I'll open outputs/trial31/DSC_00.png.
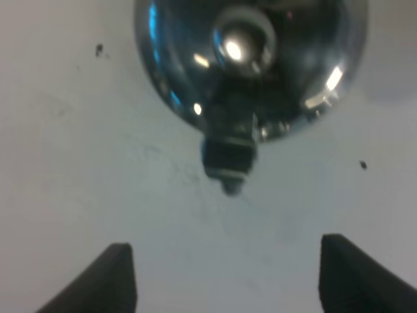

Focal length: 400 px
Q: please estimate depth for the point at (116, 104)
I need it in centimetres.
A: 23.5 centimeters.
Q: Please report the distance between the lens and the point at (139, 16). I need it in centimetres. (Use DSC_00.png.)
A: 21.8 centimeters.
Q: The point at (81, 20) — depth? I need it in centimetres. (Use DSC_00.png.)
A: 22.5 centimeters.
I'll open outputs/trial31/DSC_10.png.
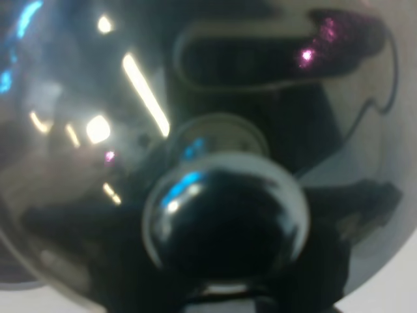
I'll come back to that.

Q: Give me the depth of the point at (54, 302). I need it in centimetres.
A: 21.2 centimeters.
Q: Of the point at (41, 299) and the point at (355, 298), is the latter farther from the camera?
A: Yes.
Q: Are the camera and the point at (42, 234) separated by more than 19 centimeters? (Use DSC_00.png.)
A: Yes.
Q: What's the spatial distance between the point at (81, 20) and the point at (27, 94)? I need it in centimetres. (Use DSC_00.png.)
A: 5.8 centimeters.
